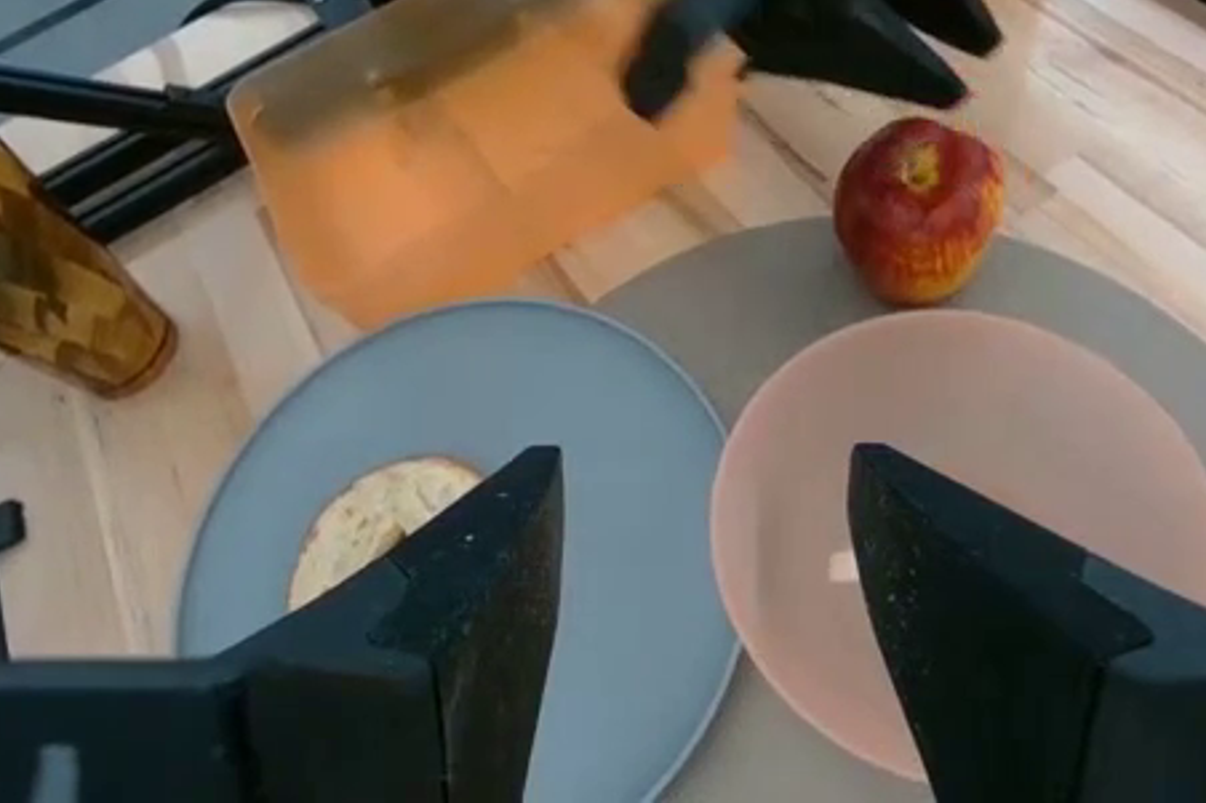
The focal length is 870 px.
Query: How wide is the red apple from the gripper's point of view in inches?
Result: 2.7
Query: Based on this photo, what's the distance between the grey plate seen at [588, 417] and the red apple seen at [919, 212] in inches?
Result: 7.0
